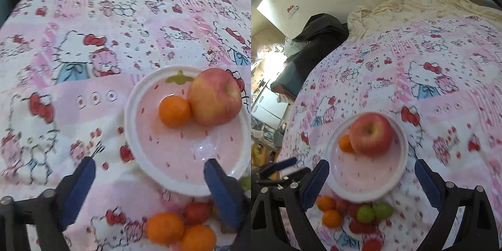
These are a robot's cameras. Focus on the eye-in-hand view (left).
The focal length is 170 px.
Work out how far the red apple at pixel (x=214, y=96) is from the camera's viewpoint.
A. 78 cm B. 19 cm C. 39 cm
B.

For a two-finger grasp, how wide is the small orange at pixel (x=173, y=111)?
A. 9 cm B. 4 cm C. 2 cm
B.

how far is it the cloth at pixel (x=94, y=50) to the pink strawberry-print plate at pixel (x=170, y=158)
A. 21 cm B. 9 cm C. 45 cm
A.

